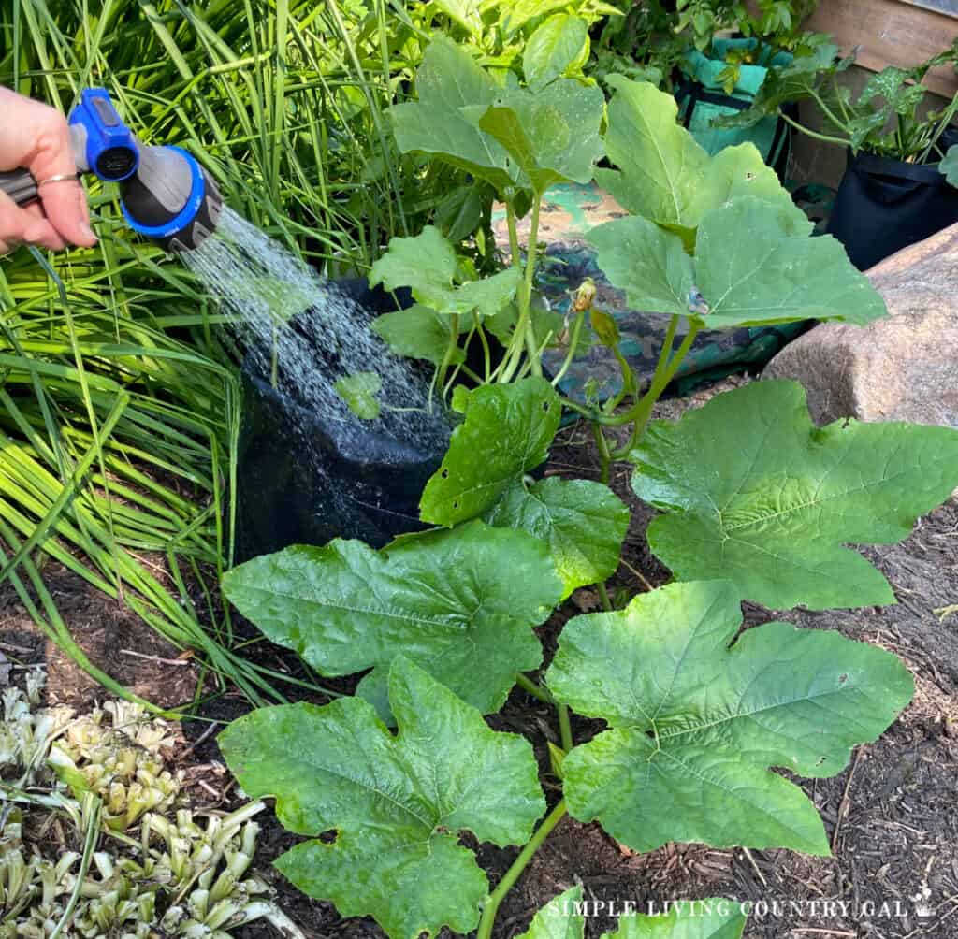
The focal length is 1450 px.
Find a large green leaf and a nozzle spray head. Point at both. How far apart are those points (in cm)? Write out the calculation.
Large green leaf: pixel (713, 718), depth ≈ 115.5 cm
Nozzle spray head: pixel (145, 177), depth ≈ 125.0 cm
Offset across the image ≈ 65.3 cm
Depth offset = 125.0 − 115.5 = 9.5 cm
Distance = √(offset across the image² + depth offset²) = √(65.3² + 9.5²) = 66.0 cm
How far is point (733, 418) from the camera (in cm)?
133.0
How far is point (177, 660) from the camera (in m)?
1.381
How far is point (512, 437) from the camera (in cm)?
126.3
